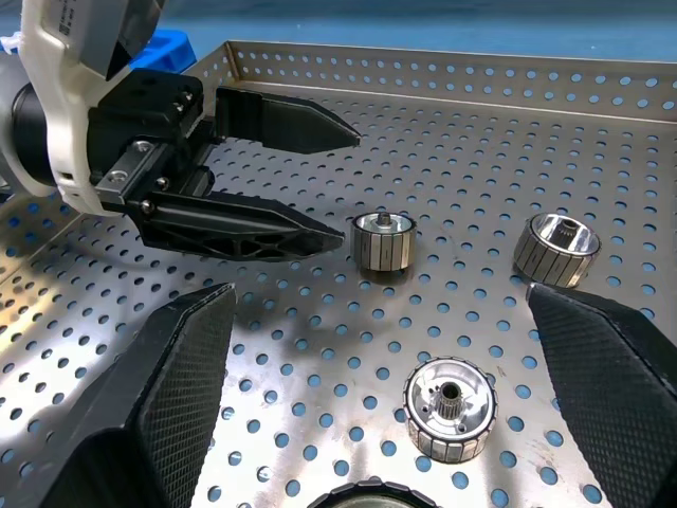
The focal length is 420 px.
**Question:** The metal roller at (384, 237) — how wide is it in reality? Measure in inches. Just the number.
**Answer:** 1.3

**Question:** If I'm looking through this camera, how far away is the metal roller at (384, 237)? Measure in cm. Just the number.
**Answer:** 21.1

